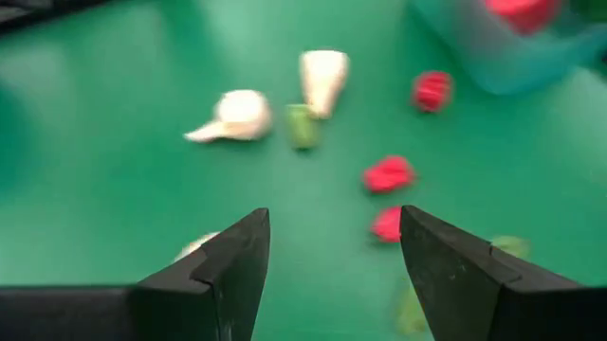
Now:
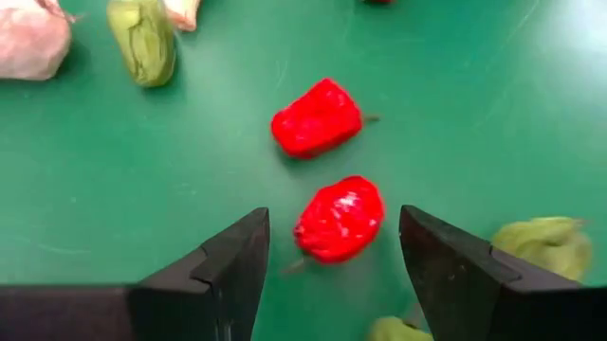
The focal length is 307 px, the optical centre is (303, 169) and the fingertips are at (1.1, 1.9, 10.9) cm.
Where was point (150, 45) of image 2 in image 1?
[308, 129]
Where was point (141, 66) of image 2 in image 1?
[302, 139]
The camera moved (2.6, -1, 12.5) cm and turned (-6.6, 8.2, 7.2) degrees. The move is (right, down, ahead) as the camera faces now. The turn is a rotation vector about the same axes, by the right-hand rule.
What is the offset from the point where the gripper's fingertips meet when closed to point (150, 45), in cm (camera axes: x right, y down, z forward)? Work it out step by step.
Same point in image 1: (308, 129)
Lens distortion: small
Without the rotation = (308, 129) rotated by (6.6, -8.2, -7.2) degrees = (256, 94)
Shift in x = 256 - 150 = 106 px
Pixels from centre = 256 - 303 = -47 px
Depth = (focal length × move right - pixels from centre × move ahead) / shift = (307 × 2.6 - (-47) × 12.5) / 106 = (798.2 - (-587.5)) / 106 = 1385.7 / 106 = 13.1 cm
Right of the camera = (x - centre x) × depth / focal length = (150 - 303) × 13.1 / 307 = -6.5 cm
Down from the camera = (y - centre y) × depth / focal length = (45 - 169) × 13.1 / 307 = -5.3 cm
Offset = (right, down, depth) - fingertips = (-6.5, -5.3, 13.1) - (1.1, 1.9, 10.9) = (-7.6, -7.2, 2.2) cm
Between the fingers? no
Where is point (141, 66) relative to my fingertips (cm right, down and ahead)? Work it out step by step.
Same point in image 1: (302, 139)
Lens distortion: small
Without the rotation = (302, 139) rotated by (6.6, -8.2, -7.2) degrees = (251, 105)
Shift in x = 251 - 141 = 110 px
Pixels from centre = 251 - 303 = -52 px
Depth = (focal length × move right - pixels from centre × move ahead) / shift = (307 × 2.6 - (-52) × 12.5) / 110 = (798.2 - (-650)) / 110 = 1448.2 / 110 = 13.2 cm
Right of the camera = (x - centre x) × depth / focal length = (141 - 303) × 13.2 / 307 = -7.0 cm
Down from the camera = (y - centre y) × depth / focal length = (66 - 169) × 13.2 / 307 = -4.4 cm
Offset = (right, down, depth) - fingertips = (-7.0, -4.4, 13.2) - (1.1, 1.9, 10.9) = (-8.1, -6.3, 2.3) cm
Between the fingers? no
